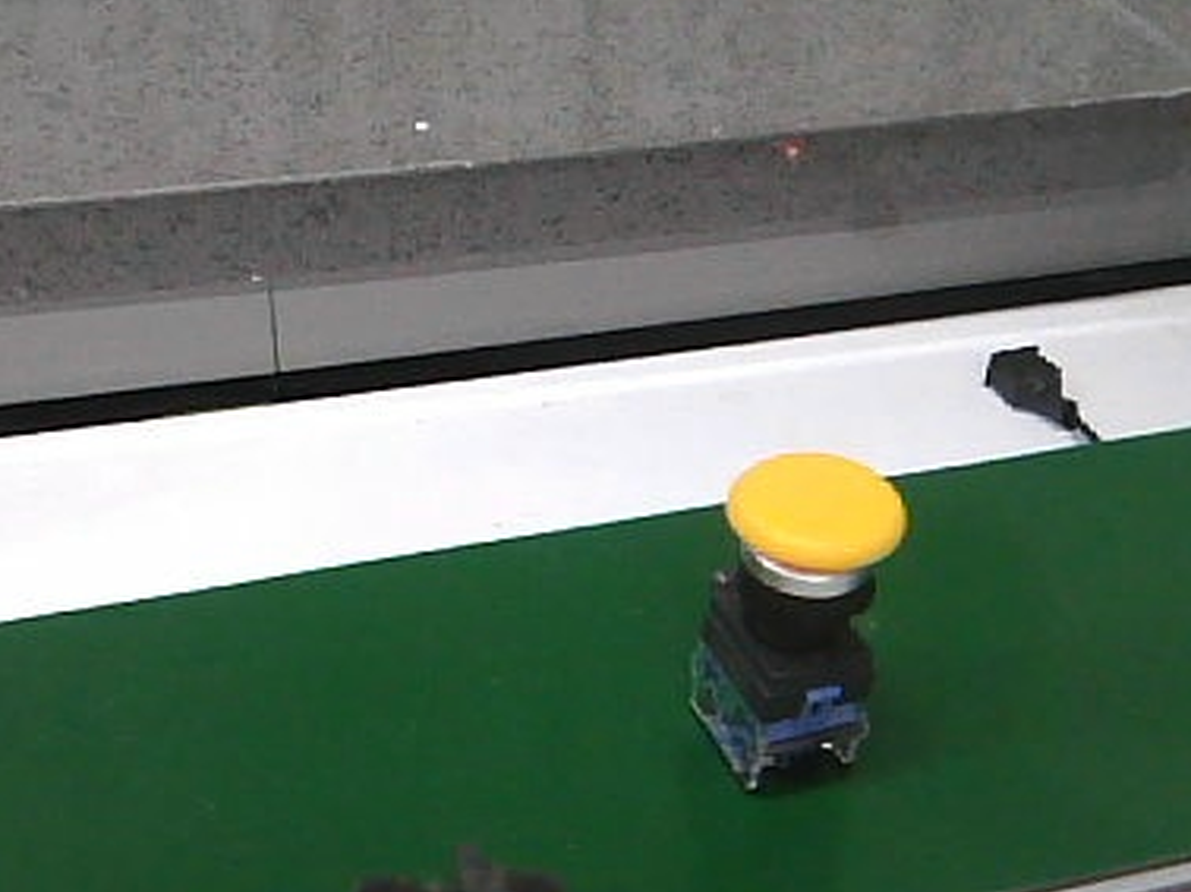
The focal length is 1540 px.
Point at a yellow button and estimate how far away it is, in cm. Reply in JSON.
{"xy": [814, 512], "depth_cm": 32.9}
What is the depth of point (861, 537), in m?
0.322
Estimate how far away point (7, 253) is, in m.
0.542
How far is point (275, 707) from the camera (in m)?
0.396
